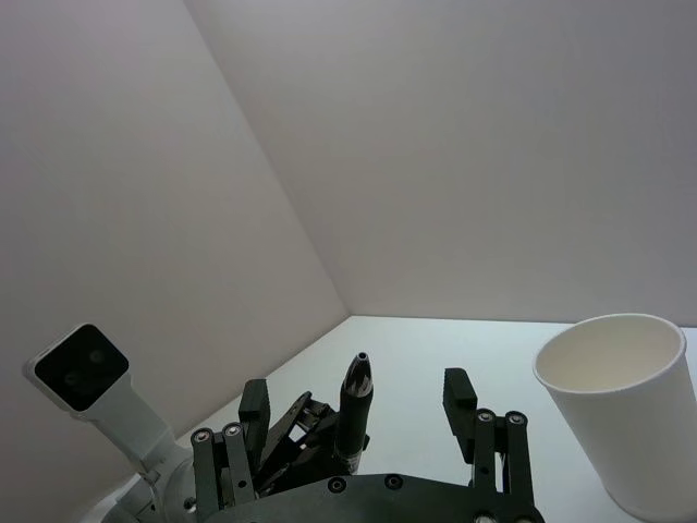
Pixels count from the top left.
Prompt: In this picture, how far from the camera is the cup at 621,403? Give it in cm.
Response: 23.8 cm

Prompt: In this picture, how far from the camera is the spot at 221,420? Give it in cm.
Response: 82.7 cm

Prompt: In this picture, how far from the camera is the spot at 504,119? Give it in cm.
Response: 46.3 cm

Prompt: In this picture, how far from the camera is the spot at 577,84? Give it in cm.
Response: 38.9 cm

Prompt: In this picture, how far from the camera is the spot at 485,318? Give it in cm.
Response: 65.4 cm

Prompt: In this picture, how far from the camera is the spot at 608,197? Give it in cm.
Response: 42.2 cm

